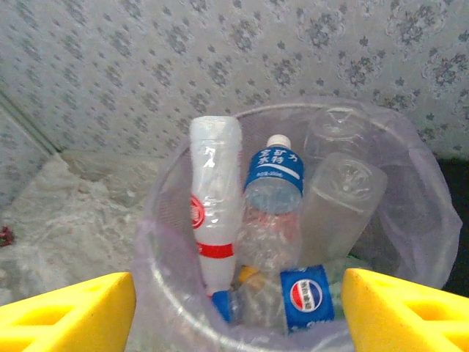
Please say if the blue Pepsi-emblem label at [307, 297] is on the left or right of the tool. right
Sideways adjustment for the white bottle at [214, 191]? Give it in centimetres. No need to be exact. 2 left
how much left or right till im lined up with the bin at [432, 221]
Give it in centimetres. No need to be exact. 15 right
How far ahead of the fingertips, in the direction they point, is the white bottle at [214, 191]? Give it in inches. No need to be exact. 7
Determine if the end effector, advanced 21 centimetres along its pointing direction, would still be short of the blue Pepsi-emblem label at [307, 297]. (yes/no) no
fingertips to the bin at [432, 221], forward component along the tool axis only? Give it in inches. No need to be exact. 4
